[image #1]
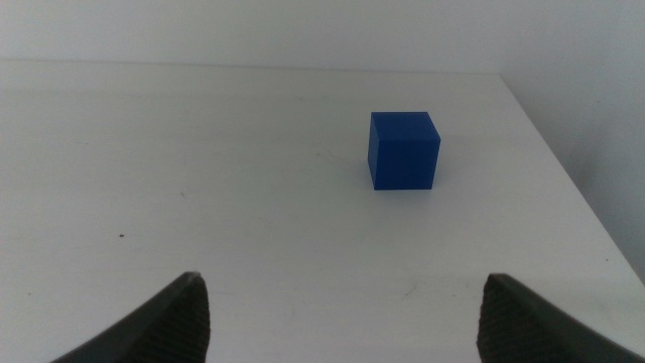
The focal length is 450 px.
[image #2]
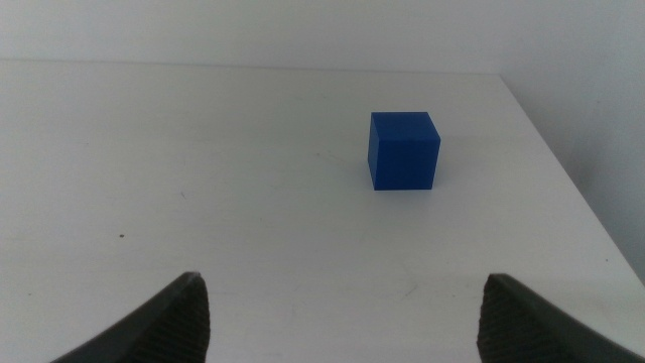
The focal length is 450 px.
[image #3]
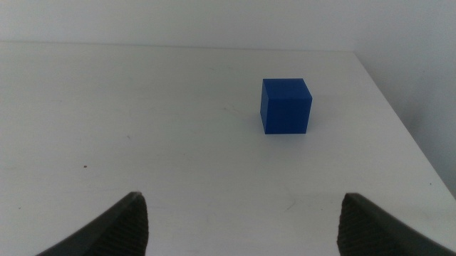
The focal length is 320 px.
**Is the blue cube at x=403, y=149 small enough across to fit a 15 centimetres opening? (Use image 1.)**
Yes.

